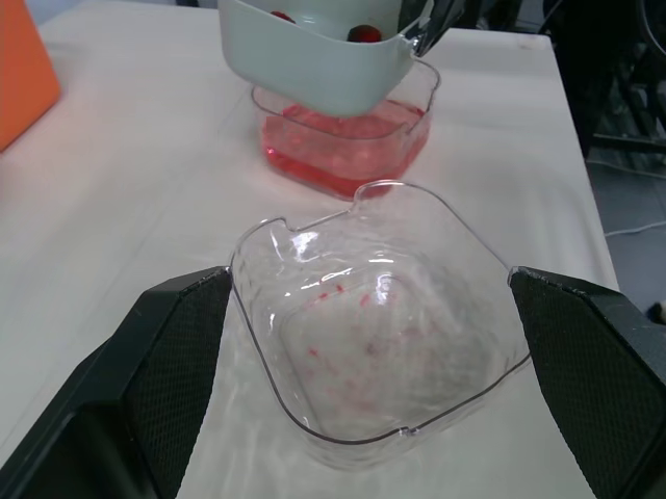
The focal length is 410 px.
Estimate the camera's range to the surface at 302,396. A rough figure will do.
It's about 10 inches away.

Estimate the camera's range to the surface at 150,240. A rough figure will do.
It's about 14 inches away.

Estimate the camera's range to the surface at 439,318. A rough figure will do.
It's about 12 inches away.

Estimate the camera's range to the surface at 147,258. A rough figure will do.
It's about 13 inches away.

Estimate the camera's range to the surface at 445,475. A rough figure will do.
It's about 9 inches away.

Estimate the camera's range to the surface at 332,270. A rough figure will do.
It's about 13 inches away.

